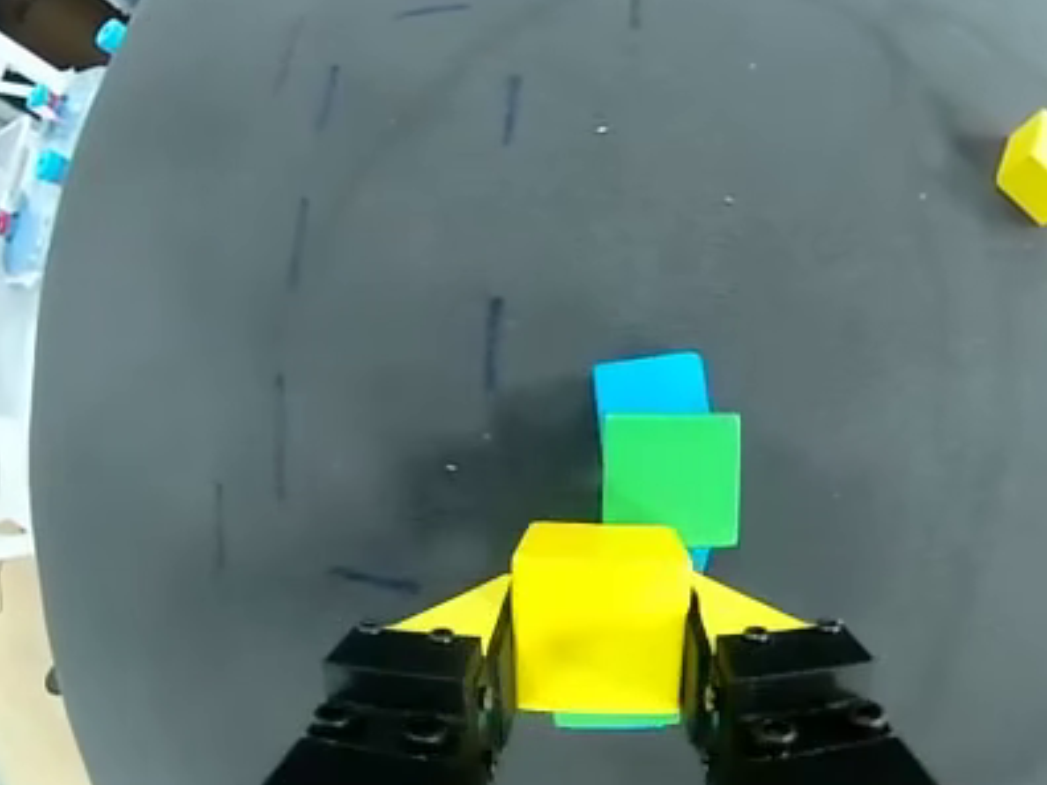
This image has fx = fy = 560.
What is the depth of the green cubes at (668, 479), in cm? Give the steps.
Actual size ≈ 3.0 cm
Edge pixels: (604, 479), (738, 479)
Size in pixels = 738 − 604 = 134 px
Depth = focal length × actual size / size in pixels = 560 × 3.0 / 134 = 12.5 cm
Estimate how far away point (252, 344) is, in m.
0.19
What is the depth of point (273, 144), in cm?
19.9
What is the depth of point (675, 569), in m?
0.09
